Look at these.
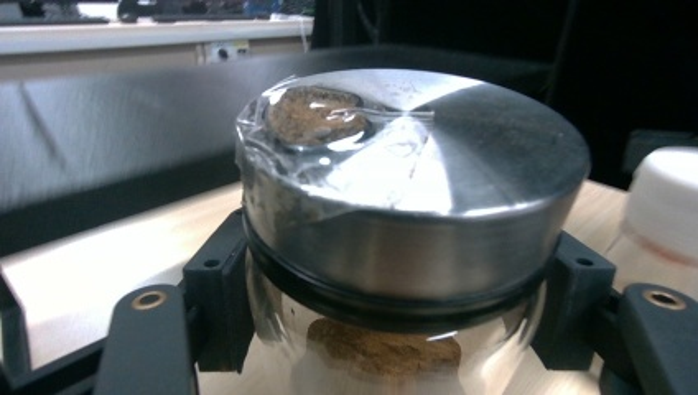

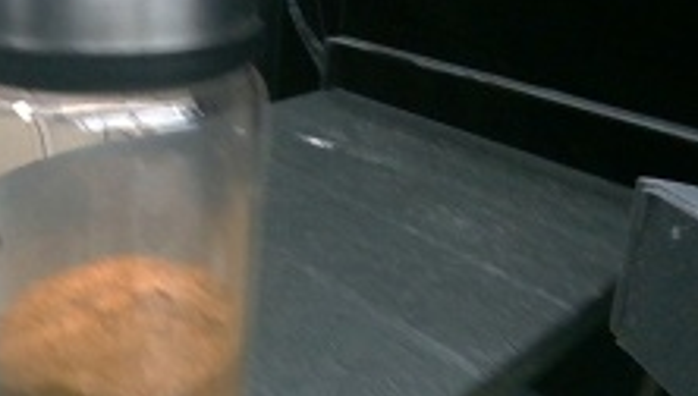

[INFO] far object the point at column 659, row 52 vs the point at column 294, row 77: the point at column 294, row 77
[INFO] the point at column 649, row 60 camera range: 1073 millimeters
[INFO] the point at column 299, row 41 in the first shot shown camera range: 1776 millimeters
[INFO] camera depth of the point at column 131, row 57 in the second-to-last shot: 1318 millimeters
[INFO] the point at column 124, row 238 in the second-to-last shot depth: 374 millimeters
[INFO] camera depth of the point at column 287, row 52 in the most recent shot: 1484 millimeters
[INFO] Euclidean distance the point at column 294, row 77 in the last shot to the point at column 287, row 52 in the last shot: 57 millimeters
